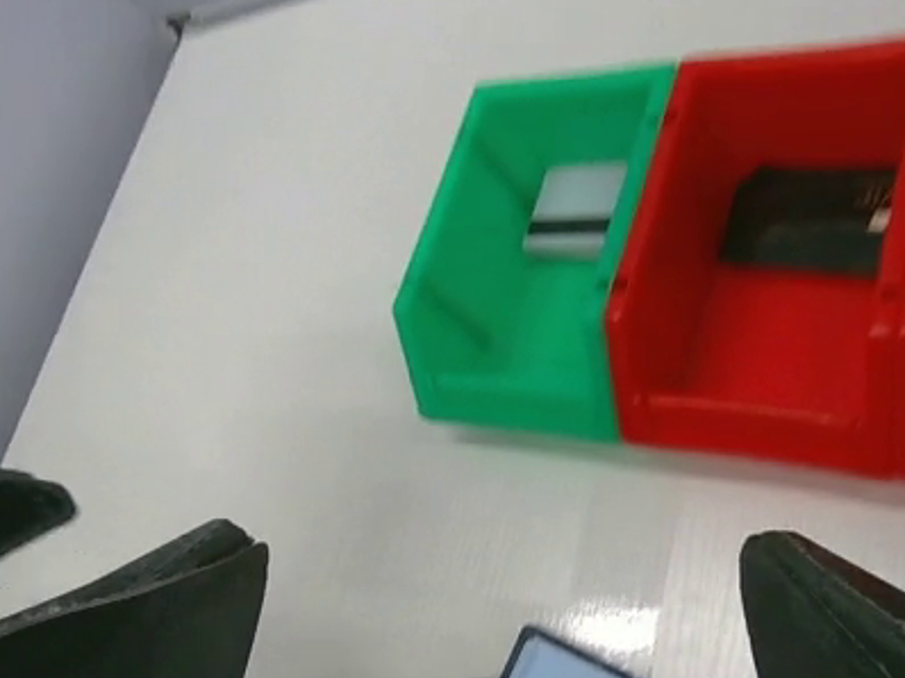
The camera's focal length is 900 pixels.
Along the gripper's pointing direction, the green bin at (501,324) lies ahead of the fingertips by 292 mm.
